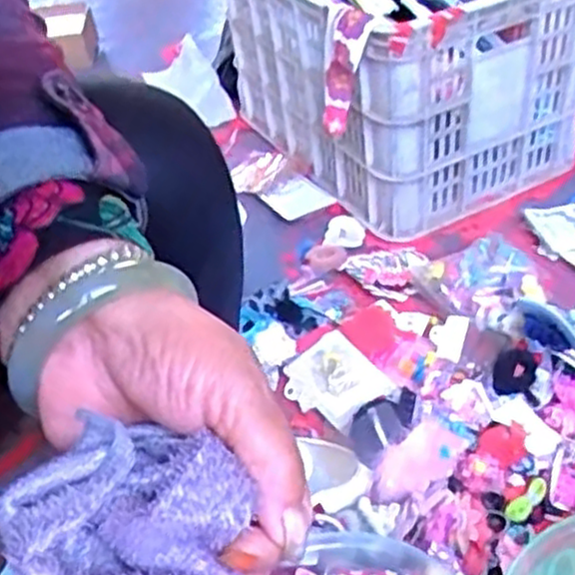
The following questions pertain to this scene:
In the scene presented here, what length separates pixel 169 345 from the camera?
26.0 cm

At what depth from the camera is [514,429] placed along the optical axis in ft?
2.451

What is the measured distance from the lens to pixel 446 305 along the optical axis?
907 millimetres

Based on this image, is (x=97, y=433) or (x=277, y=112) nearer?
(x=97, y=433)

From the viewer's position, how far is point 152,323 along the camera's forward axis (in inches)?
10.41

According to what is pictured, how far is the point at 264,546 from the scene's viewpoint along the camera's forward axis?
25.1cm

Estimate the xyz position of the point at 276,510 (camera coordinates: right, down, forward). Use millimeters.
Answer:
(-4, 72, 250)

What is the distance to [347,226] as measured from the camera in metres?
1.088

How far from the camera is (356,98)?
3.193 ft

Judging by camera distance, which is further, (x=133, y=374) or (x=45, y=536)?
(x=133, y=374)

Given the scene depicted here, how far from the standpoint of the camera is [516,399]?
0.784m

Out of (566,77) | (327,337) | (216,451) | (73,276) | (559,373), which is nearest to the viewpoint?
(216,451)

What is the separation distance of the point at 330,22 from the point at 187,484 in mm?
807

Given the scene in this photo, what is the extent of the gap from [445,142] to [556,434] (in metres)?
0.423

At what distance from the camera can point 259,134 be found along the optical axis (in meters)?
1.338

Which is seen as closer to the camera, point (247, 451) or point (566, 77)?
point (247, 451)

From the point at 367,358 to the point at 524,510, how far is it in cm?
25.2

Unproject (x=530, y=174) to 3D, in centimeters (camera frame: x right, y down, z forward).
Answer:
(34.9, -16.2, 109.7)

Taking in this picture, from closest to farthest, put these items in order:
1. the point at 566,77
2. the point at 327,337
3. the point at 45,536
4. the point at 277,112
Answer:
the point at 45,536, the point at 327,337, the point at 566,77, the point at 277,112

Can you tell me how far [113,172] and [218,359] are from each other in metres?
0.102

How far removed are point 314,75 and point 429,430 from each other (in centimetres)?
54.0

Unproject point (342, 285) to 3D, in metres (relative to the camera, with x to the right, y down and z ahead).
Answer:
(0.070, -0.003, 0.976)

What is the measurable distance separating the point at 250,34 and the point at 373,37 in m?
0.401
